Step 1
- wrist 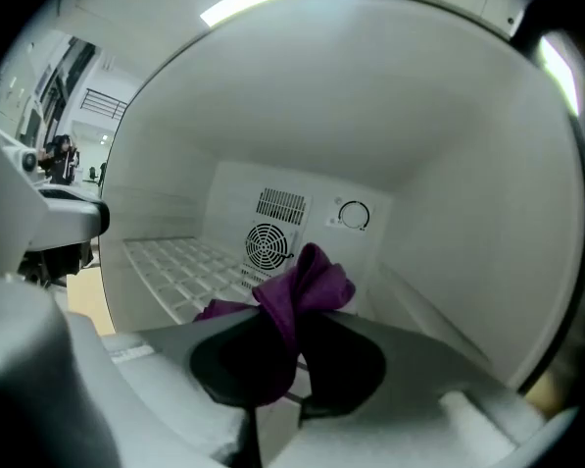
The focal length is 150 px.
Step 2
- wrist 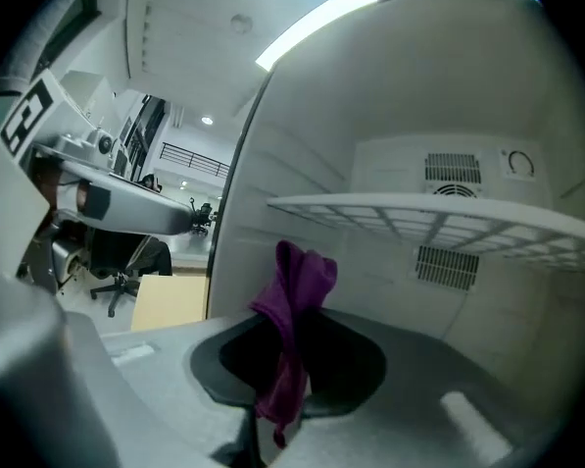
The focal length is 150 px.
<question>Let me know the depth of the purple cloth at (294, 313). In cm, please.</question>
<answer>around 9.5cm</answer>
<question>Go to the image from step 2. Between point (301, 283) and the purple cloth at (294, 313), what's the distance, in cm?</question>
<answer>around 2.2cm</answer>
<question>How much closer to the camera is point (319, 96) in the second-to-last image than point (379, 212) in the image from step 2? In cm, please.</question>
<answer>2.8cm</answer>
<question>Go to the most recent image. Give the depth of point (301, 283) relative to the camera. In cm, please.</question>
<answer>around 9.9cm</answer>
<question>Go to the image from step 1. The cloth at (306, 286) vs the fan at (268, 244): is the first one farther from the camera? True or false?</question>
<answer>false</answer>
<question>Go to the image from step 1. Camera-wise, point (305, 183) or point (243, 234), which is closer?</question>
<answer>point (305, 183)</answer>
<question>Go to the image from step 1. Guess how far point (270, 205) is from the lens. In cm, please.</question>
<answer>around 25.3cm</answer>
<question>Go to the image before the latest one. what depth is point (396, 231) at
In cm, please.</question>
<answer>around 15.5cm</answer>
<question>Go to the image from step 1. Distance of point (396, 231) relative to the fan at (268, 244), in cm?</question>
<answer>around 18.9cm</answer>
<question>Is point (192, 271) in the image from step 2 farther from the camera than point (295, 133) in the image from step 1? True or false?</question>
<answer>true</answer>
